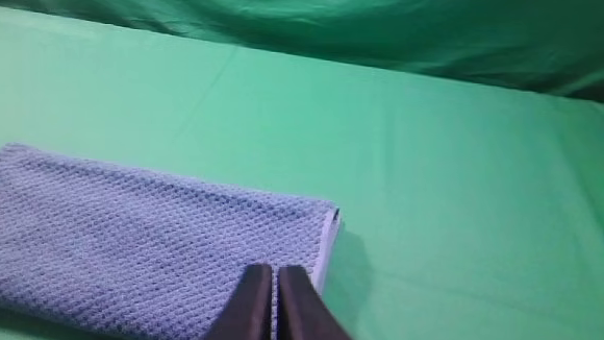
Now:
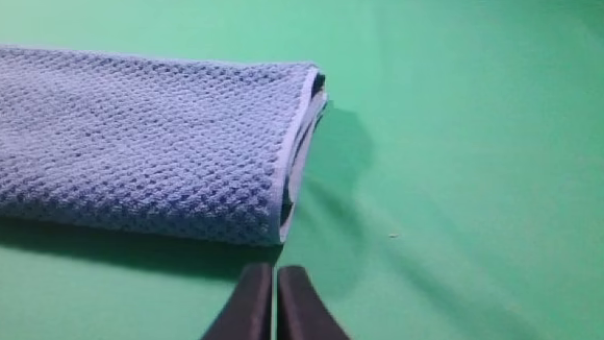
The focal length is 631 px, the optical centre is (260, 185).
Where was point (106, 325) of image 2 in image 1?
out of view
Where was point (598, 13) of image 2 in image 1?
[568, 137]
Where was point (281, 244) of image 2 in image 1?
out of view
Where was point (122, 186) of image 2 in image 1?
[191, 326]
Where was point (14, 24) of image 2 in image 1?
[85, 122]
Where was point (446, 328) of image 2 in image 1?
out of view
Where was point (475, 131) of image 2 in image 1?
[451, 268]
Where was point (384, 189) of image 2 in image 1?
[379, 324]
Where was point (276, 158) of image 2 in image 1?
hidden
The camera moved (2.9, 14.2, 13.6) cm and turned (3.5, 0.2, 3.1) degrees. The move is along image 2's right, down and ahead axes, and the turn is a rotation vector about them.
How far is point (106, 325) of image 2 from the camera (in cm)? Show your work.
Match in image 1: out of view, so can't triangulate
Estimated depth: about 31.0 cm
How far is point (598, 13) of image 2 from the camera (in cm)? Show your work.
Match in image 1: (568, 137)
Lens distortion: small
Corrected for the turn = (568, 137) rotated by (-3.5, -0.2, -3.1) degrees = (562, 159)
Parallax in y = 159 - 13 = 146 px
Pixels from centre = 159 - 185 = -26 px
Depth = (focal length * move down - pixels from centre * move ahead) / parallax = (631 * 14.2 - (-26) * 13.6) / 146 = (8960.2 - (-353.6)) / 146 = 9313.8 / 146 = 63.8 cm
